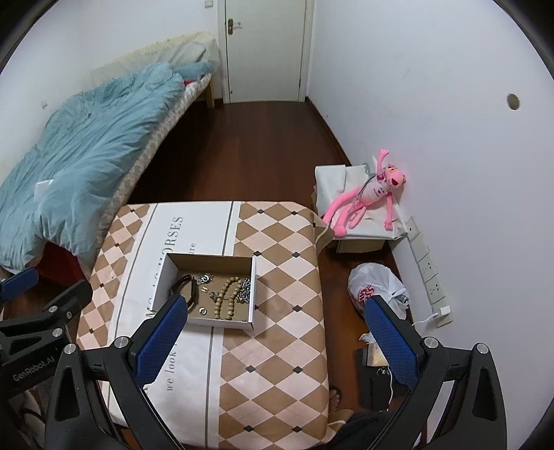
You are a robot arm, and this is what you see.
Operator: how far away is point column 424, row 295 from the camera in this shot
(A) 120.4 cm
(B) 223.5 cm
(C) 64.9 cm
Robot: (C) 64.9 cm
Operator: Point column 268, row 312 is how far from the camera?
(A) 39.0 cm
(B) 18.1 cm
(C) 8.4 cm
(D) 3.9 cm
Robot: (A) 39.0 cm
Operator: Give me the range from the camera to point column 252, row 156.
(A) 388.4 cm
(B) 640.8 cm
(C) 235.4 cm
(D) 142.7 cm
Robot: (D) 142.7 cm
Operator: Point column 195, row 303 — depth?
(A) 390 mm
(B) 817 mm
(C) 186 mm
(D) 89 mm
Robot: (A) 390 mm
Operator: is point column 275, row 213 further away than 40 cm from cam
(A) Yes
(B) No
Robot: (A) Yes
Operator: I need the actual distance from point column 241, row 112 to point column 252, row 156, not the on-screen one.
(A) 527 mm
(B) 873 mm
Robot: (B) 873 mm
